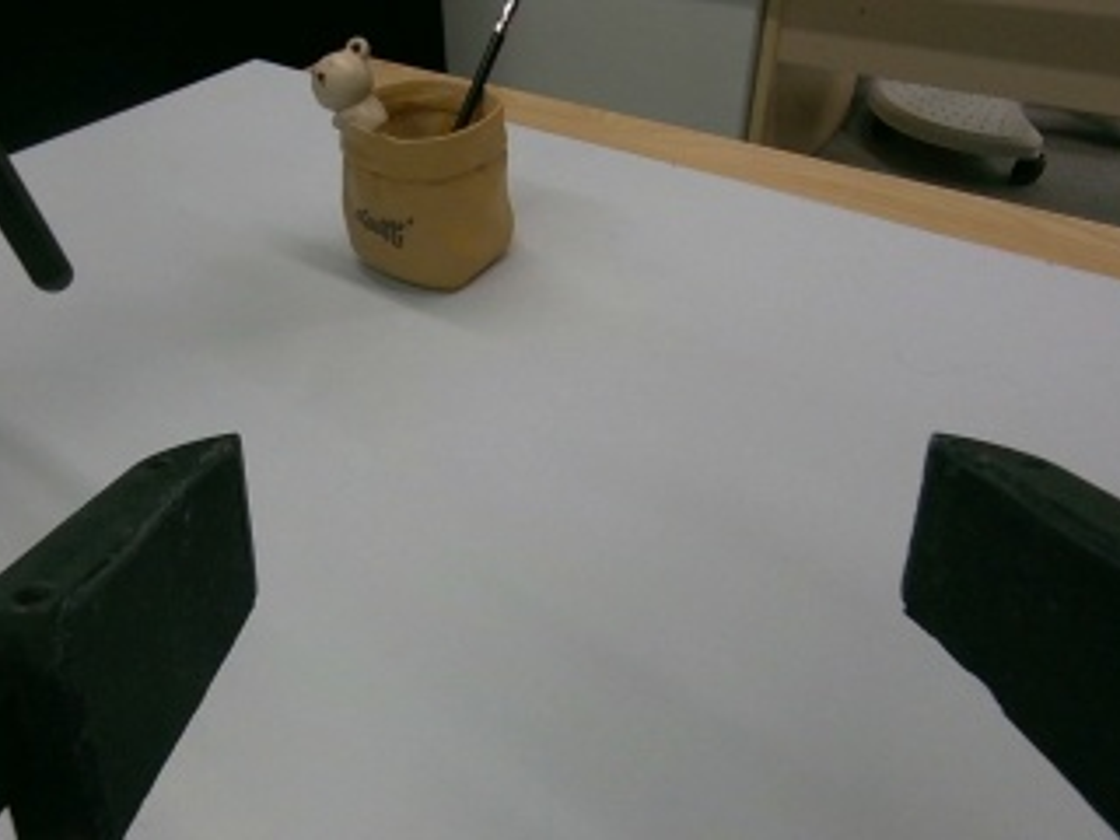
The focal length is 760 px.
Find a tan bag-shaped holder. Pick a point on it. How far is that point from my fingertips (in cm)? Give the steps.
Where the fingertips would meet: pixel (569, 463), depth ≈ 11.2 cm
Tan bag-shaped holder: pixel (425, 201), depth ≈ 33.8 cm
Forward = object depth − fingertip depth = 33.8 − 11.2 = 22.6 cm
Right of the fingertips ≈ -4.6 cm
Down from the fingertips ≈ -10.3 cm
Straight-line distance = √(forward² + right² + down²) = √(22.6² + (-4.6)² + (-10.3)²) = 25.3 cm
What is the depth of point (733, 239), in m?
0.393
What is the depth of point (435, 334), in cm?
34.6
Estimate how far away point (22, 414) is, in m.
0.321
